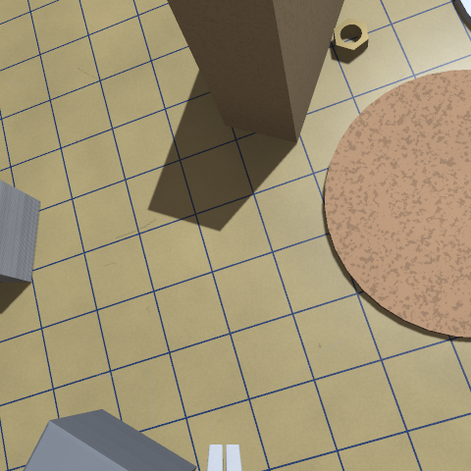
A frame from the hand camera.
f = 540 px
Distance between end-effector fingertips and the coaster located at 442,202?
12.3 centimetres
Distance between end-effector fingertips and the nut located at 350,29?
17.4 centimetres
